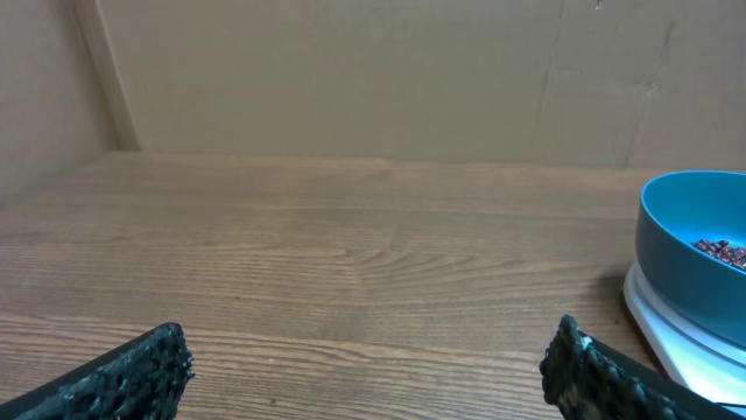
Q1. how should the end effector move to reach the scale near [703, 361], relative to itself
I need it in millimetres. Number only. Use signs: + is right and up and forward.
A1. 226, -133, 116

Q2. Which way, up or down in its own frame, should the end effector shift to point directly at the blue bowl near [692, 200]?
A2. down

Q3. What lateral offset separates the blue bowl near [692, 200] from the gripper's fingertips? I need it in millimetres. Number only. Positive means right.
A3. 282

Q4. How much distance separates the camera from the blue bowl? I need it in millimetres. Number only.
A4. 331

